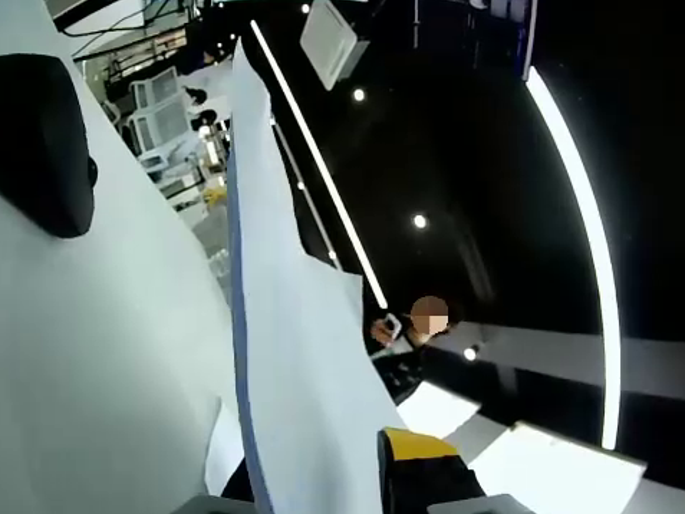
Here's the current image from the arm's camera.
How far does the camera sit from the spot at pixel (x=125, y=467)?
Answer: 71 millimeters
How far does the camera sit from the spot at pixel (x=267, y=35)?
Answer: 4039 millimeters
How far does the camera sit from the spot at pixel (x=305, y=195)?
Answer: 5795 millimeters
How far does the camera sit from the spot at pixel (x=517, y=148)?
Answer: 1902 millimeters
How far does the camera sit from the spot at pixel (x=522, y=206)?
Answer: 2067 millimeters
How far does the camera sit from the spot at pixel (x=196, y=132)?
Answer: 2443 millimeters
